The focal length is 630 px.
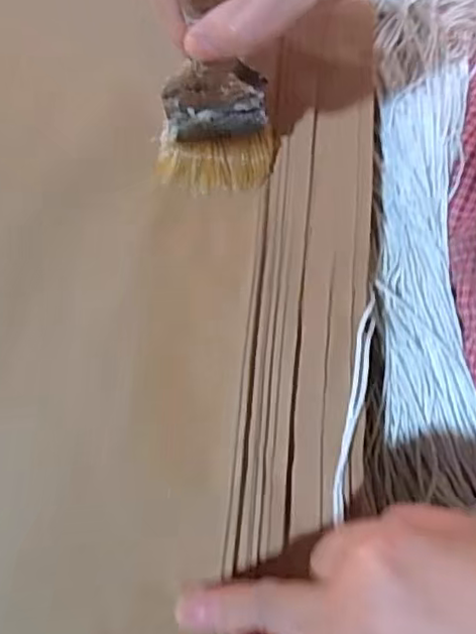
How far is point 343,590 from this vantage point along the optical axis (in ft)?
0.686

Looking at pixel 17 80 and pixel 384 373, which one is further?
pixel 17 80

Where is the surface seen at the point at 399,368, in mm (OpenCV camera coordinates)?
(93, 28, 361)

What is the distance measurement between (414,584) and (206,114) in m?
0.203

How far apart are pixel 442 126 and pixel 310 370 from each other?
18.7 centimetres

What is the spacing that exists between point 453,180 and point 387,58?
9.1 cm

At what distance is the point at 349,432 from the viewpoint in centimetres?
30.0

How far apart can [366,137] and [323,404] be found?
0.152 metres

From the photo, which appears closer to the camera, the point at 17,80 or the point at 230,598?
the point at 230,598

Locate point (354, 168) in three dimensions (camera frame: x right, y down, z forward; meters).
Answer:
(0.066, -0.083, 0.340)

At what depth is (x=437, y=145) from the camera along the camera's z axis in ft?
1.231

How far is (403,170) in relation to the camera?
366mm

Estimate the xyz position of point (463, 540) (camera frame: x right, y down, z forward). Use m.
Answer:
(0.075, 0.073, 0.216)

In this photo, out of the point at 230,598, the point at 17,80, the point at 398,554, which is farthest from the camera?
the point at 17,80

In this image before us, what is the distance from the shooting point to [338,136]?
1.112ft

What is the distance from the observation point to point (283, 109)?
1.136 ft

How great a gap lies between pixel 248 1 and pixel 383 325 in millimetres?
214

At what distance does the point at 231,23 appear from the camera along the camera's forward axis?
21.0cm

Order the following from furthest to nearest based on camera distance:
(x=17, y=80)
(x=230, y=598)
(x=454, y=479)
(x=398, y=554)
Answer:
(x=17, y=80), (x=454, y=479), (x=230, y=598), (x=398, y=554)

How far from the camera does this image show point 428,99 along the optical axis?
377mm

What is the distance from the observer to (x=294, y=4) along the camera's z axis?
8.17 inches

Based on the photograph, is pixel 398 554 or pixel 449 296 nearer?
pixel 398 554

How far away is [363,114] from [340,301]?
4.47 inches
